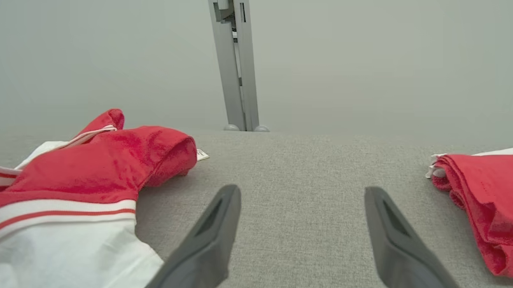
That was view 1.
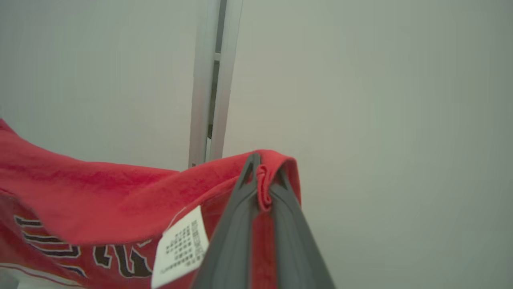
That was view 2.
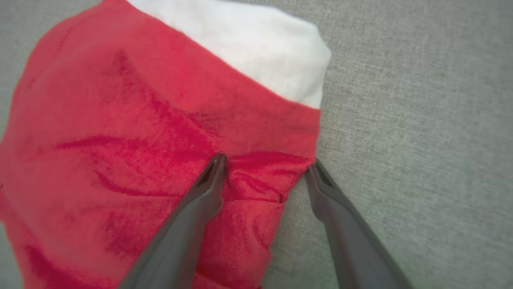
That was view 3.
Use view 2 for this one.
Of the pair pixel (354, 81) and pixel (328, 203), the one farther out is pixel (328, 203).
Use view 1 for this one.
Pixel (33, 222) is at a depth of 7.9 inches.
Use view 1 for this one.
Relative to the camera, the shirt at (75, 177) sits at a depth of 9.2 inches.
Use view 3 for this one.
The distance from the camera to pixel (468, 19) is 4.1 inches.
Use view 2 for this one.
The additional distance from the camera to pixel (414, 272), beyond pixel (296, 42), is 2.6 inches.
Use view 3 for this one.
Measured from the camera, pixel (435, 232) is 3.2 inches away.
